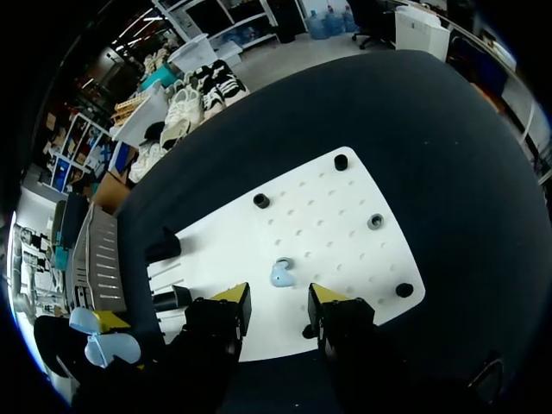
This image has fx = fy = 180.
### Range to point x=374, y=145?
About 15.9 cm

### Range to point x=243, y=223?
About 17.1 cm

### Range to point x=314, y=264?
About 14.0 cm

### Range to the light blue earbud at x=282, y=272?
About 11.7 cm

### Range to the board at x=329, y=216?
About 14.7 cm

